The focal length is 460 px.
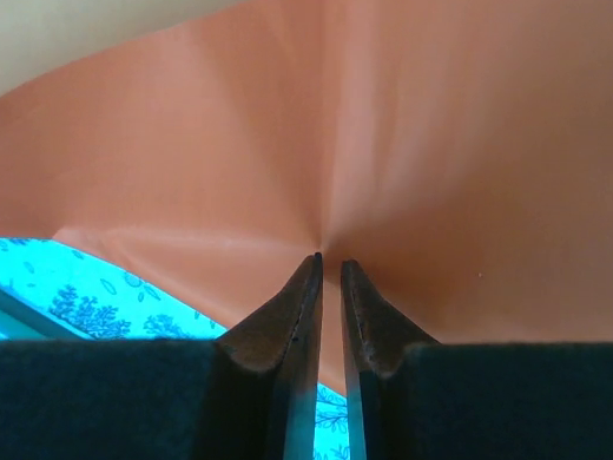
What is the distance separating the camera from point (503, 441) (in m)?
0.031

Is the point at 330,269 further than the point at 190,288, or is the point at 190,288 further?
the point at 190,288

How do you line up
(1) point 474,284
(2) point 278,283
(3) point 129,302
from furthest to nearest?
(3) point 129,302 > (1) point 474,284 > (2) point 278,283

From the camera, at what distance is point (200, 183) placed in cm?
15.4

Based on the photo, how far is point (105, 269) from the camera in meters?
0.193

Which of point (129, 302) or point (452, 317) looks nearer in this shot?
point (452, 317)

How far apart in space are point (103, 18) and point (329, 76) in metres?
0.075

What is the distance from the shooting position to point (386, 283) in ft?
0.489

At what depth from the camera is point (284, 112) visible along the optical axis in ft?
0.443

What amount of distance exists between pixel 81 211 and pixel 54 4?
2.74 inches

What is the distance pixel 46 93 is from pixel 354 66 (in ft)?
0.352

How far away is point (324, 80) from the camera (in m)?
0.127

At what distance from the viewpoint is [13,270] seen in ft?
0.696

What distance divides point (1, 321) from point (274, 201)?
0.167 m

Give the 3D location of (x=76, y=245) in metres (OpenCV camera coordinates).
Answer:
(-0.087, 0.006, 0.182)

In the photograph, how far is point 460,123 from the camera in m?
0.120

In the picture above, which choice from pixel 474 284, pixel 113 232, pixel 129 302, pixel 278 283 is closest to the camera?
pixel 278 283

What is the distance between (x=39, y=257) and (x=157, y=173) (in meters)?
0.083

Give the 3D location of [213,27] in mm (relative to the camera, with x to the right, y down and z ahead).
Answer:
(-26, -58, 132)

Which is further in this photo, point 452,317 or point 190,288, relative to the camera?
point 190,288

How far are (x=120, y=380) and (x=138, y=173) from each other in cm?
13.5

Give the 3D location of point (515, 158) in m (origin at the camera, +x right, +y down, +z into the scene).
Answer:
(0.056, -0.019, 0.120)

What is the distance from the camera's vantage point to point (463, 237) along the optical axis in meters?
0.134
